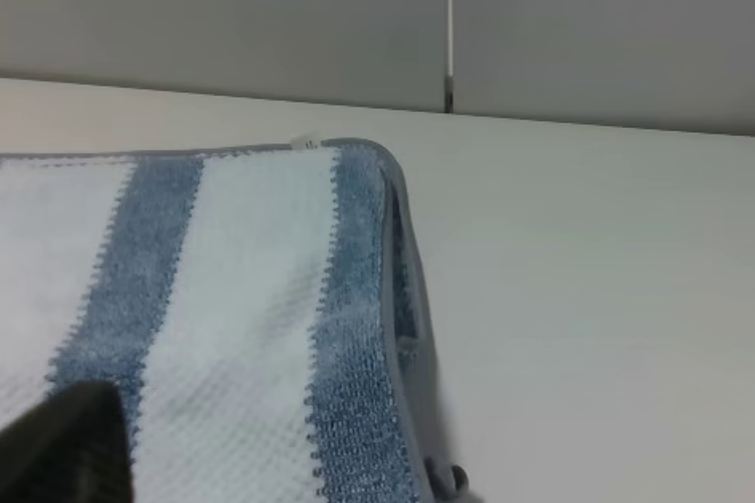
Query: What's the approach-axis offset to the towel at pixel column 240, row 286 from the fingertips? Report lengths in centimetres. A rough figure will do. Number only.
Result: 37
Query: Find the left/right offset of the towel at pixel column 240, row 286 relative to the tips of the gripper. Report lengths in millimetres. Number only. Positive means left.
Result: +118
